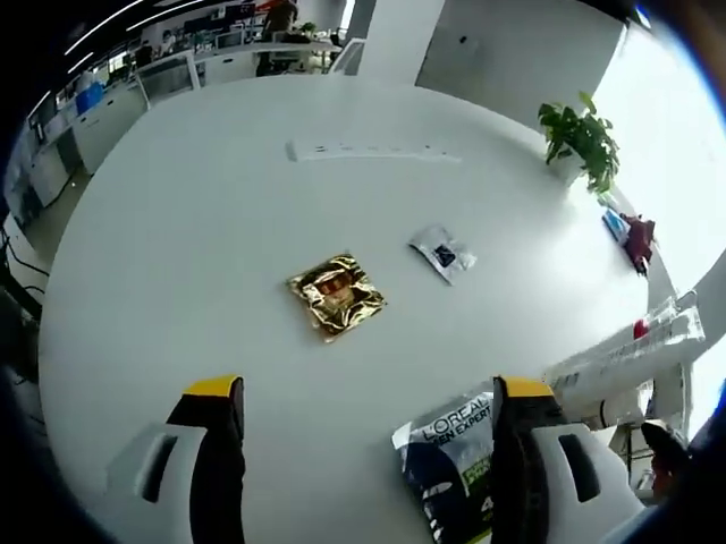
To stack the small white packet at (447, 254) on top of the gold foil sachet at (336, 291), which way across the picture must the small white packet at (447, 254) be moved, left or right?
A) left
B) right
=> A
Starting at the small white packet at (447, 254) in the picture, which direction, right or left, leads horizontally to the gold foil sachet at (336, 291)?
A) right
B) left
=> B
